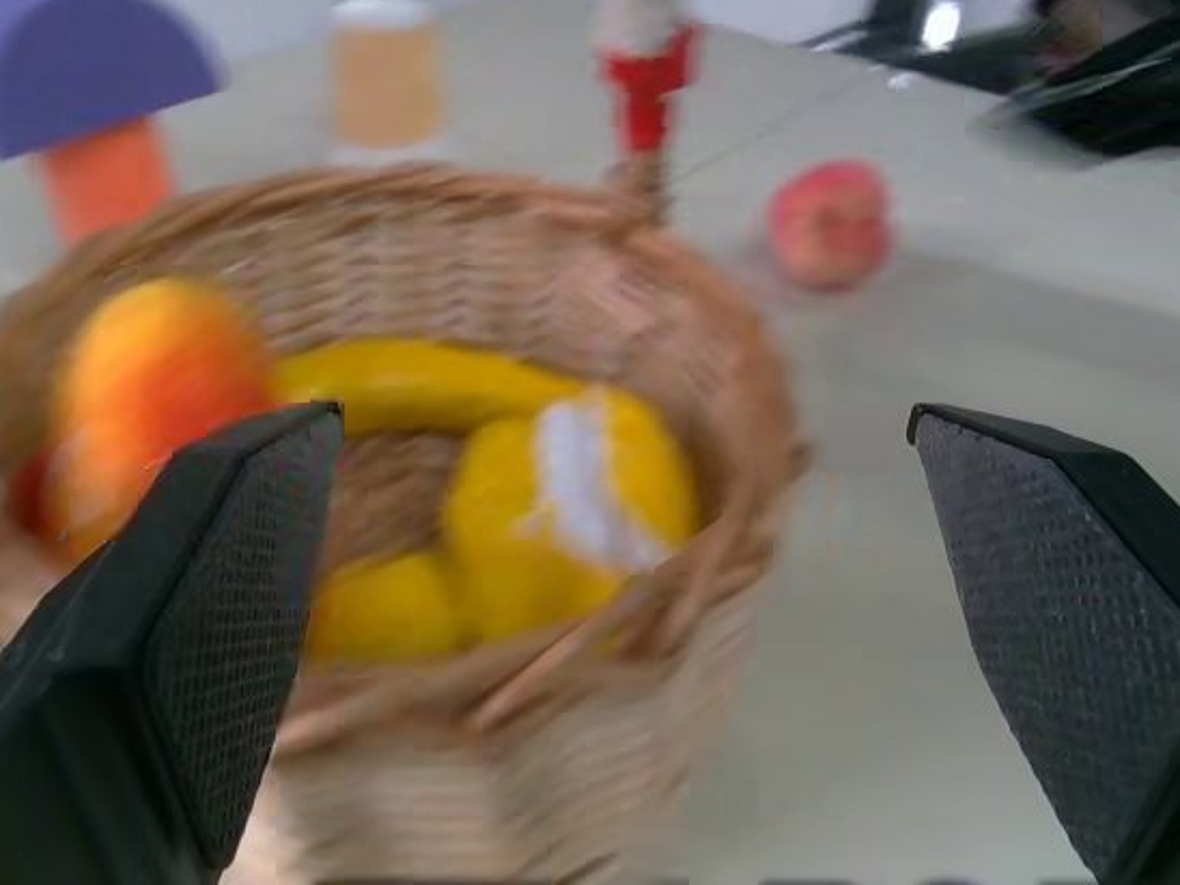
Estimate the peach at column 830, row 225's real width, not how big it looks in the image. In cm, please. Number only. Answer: 5.8
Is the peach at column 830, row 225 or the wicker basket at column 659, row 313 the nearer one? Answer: wicker basket
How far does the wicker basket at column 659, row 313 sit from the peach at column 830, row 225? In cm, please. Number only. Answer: 17.7
